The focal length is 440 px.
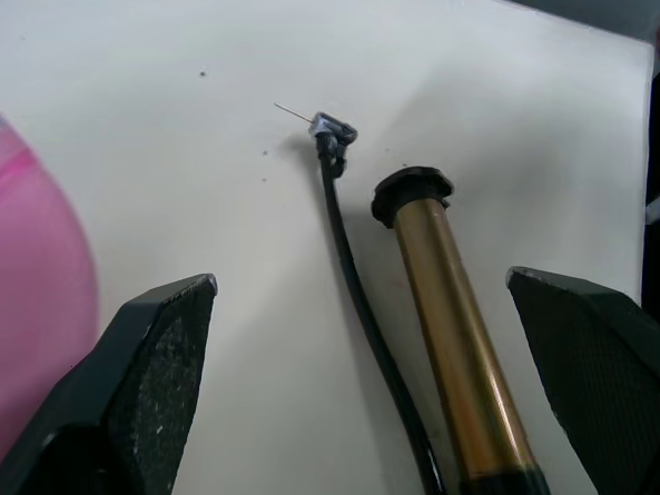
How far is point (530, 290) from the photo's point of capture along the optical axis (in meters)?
0.095

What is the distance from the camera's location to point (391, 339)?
0.204 m

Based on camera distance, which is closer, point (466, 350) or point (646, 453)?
point (646, 453)

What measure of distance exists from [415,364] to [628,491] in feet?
0.439

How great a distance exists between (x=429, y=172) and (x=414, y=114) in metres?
0.135

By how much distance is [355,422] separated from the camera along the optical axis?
0.177 metres

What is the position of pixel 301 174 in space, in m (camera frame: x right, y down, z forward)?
(-0.018, -0.047, 0.278)

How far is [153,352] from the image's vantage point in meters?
0.066

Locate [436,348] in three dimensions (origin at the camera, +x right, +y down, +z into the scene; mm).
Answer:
(44, 42, 183)

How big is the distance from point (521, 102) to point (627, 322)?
374 mm

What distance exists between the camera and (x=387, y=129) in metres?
0.330

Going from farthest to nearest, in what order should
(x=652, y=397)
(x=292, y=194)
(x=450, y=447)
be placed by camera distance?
(x=292, y=194)
(x=450, y=447)
(x=652, y=397)

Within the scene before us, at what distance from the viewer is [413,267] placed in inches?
8.25

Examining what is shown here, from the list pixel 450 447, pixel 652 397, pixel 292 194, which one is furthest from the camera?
pixel 292 194

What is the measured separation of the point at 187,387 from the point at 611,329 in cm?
7.2

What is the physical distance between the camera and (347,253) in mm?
231

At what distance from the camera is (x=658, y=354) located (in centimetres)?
6.2

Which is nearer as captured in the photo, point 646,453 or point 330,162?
point 646,453

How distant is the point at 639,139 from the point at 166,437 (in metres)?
0.430

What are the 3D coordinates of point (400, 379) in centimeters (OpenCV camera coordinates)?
(3.0, 5.6, 18.8)

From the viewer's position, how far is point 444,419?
0.181m

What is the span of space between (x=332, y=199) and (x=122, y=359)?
0.654ft

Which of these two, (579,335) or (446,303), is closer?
(579,335)
